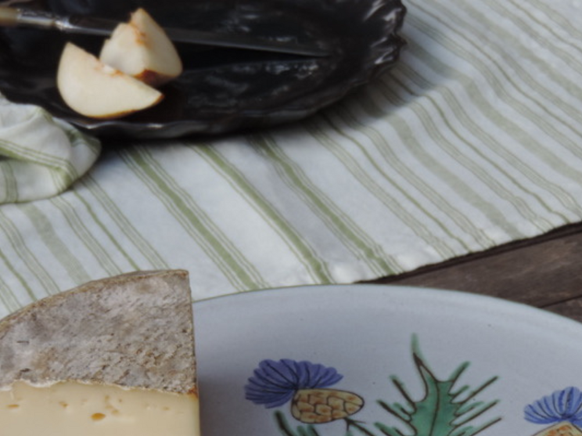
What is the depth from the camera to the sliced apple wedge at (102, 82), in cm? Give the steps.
Opposite edges: (62, 53), (156, 104)
True span across the line of sight: about 6.1 cm
Apparent span = sqrt((156 - 62)^2 + (104 - 53)^2) = 107 px
Focal length: about 2670 px
Distance from the camera = focal length * true span / apparent span = 2670 * 6.1 / 107 = 152.2 cm
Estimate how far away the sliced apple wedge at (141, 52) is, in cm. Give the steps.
Opposite edges: (118, 24), (171, 80)
True span across the line of sight: about 4.4 cm
Apparent span = sqrt((171 - 118)^2 + (80 - 24)^2) = 77 px
Distance from the camera = focal length * true span / apparent span = 2670 * 4.4 / 77 = 152.6 cm
